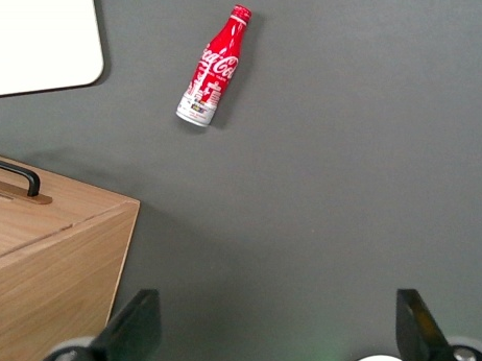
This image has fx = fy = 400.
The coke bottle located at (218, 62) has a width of 4.9 centimeters.
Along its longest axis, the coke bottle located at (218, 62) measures 18.6 centimeters.
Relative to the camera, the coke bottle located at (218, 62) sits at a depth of 58.6 centimeters.
